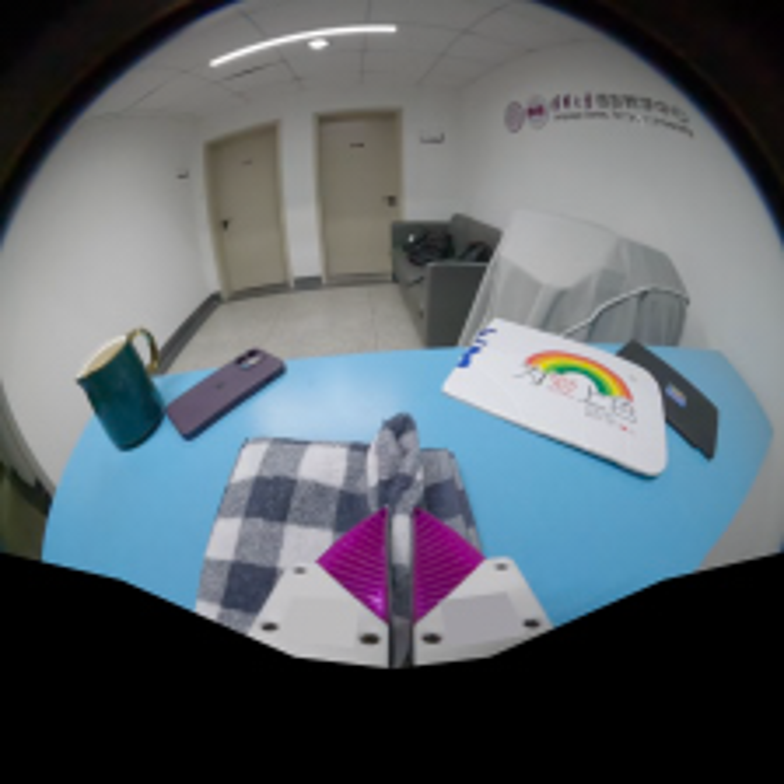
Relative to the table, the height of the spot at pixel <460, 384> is 0.0 cm.
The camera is 22.0 cm above the table.
